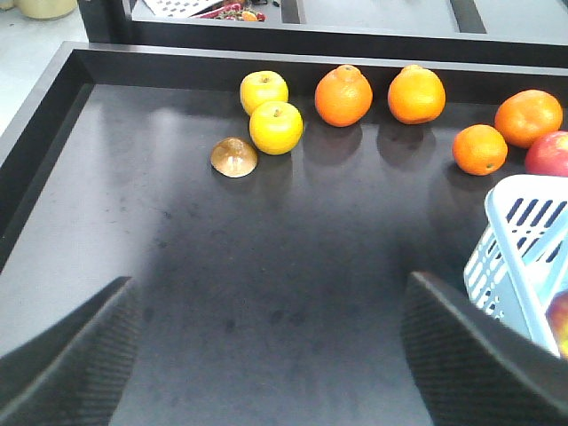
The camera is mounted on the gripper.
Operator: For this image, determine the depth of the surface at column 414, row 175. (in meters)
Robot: 0.669 meters
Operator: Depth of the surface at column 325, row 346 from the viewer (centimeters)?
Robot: 48.4 centimeters
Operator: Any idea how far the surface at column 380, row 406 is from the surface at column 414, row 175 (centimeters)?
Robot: 34.6 centimeters
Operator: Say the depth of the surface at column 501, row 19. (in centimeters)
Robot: 99.3 centimeters
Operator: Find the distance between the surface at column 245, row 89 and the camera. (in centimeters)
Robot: 69.9 centimeters
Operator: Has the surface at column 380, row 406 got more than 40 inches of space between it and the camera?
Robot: no
